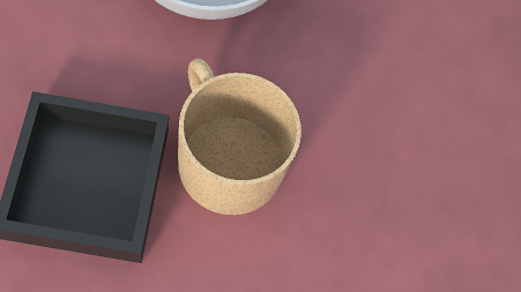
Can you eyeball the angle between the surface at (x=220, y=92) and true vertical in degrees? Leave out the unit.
1

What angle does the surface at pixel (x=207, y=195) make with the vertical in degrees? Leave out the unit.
1

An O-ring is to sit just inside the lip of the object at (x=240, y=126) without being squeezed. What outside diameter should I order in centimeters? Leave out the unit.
7.2

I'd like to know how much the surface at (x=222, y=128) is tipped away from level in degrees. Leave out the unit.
0

